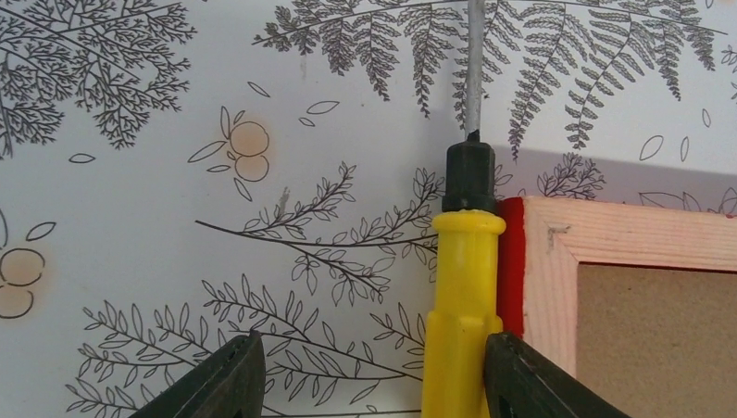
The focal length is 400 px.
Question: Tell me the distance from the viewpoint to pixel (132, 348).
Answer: 96 mm

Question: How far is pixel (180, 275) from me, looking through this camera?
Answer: 100 mm

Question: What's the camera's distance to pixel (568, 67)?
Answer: 129 mm

